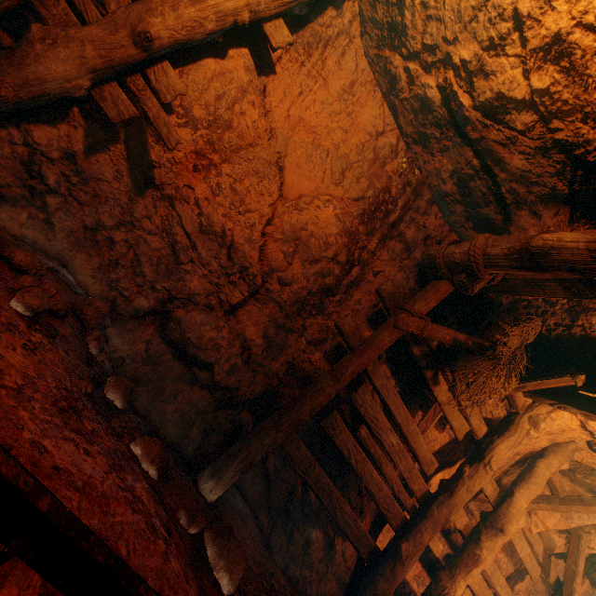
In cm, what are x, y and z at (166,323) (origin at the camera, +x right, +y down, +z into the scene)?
(-145, 28, 327)

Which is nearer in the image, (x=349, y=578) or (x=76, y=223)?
(x=76, y=223)

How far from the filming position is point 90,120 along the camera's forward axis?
2.69 metres

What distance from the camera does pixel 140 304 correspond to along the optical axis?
327 cm

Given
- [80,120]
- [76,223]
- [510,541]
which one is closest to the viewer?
[80,120]

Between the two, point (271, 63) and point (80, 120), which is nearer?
point (80, 120)

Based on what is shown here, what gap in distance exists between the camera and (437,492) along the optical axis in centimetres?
415

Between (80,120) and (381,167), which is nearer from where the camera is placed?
(80,120)

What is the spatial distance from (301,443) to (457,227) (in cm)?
365

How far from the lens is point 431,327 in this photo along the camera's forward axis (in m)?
3.57

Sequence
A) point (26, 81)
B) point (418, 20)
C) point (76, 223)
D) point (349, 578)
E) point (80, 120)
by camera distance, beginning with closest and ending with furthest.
point (26, 81) → point (80, 120) → point (76, 223) → point (418, 20) → point (349, 578)

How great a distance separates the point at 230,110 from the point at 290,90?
2.98 ft

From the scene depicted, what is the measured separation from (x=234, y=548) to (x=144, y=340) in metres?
2.04

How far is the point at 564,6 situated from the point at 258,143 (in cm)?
281

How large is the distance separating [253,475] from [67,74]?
14.6 feet

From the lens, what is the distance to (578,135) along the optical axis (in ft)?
8.32

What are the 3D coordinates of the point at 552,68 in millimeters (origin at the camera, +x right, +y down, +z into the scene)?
(2080, -1875, 2434)

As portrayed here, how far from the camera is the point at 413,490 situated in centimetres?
410

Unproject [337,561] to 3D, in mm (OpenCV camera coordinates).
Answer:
(490, 3257, 3689)

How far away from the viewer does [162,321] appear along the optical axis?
326cm

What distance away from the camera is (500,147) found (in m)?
3.19

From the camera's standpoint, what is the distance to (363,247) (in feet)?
13.3

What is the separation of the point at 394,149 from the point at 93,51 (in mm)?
3505
